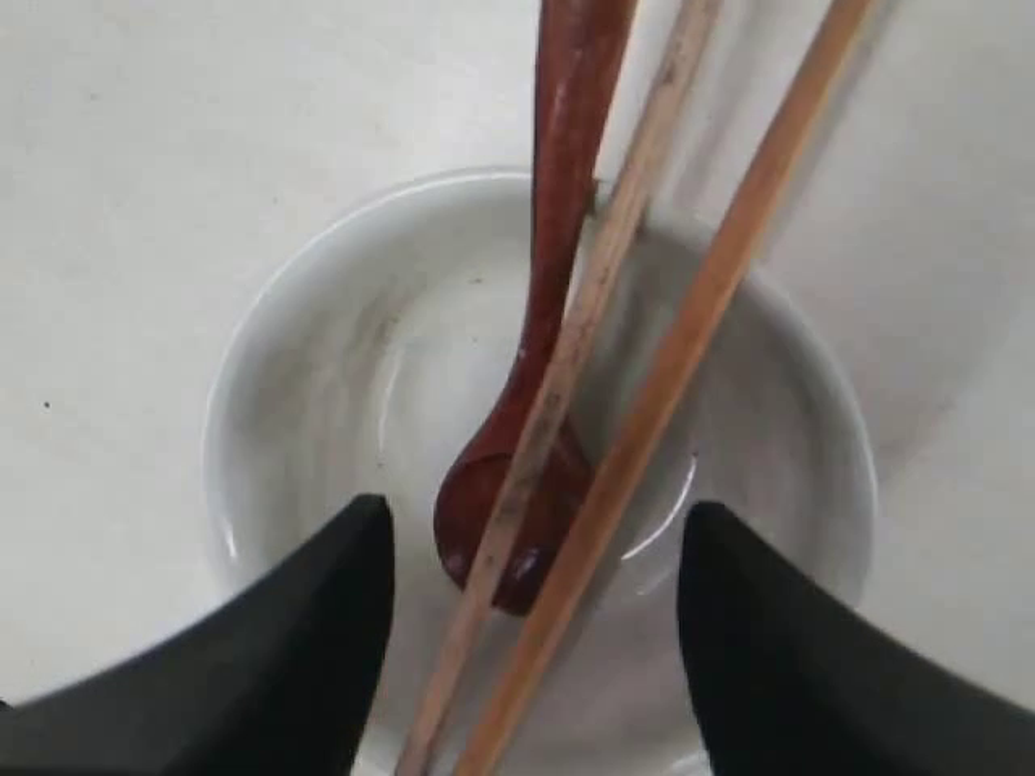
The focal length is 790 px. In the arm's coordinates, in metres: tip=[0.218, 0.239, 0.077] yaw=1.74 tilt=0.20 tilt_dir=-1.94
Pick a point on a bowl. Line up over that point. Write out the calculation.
Bowl: pixel (364, 367)
Spot straight below the gripper: (564, 446)
Gap right in the image ≈ -0.050 m
Gap up in the image ≈ 0.012 m
Image right, in the arm's axes = (cos(yaw), sin(yaw)) = (cos(1.74), sin(1.74)) = (-0.168, 0.986)
Image up, in the arm's axes = (-sin(yaw), cos(yaw)) = (-0.986, -0.168)
Move = gap right × image right + gap up × image up = -0.050 × (-0.168, 0.986) + 0.012 × (-0.986, -0.168) = (-0.003, -0.051) m
New position = tip + move = (0.218, 0.239) + (-0.003, -0.051) = (0.215, 0.188) m
Distance to move = √((-0.003)² + (-0.051)²) = 0.051 m
Lined up before the move (within 0.02 m)? 0.051 ≥ 0.02, so no
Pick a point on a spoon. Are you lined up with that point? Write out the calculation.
Spoon: pixel (584, 33)
Spot straight below the gripper: (564, 446)
Gap right in the image ≈ 0.003 m
Gap up in the image ≈ 0.080 m
Image right, in the arm's axes = (cos(yaw), sin(yaw)) = (cos(1.74), sin(1.74)) = (-0.168, 0.986)
Image up, in the arm's axes = (-sin(yaw), cos(yaw)) = (-0.986, -0.168)
Move = gap right × image right + gap up × image up = 0.003 × (-0.168, 0.986) + 0.080 × (-0.986, -0.168) = (-0.079, -0.010) m
New position = tip + move = (0.218, 0.239) + (-0.079, -0.010) = (0.139, 0.229) m
Distance to move = √((-0.079)² + (-0.010)²) = 0.080 m
Lined up (within 0.02 m)? 0.080 ≥ 0.02, so no
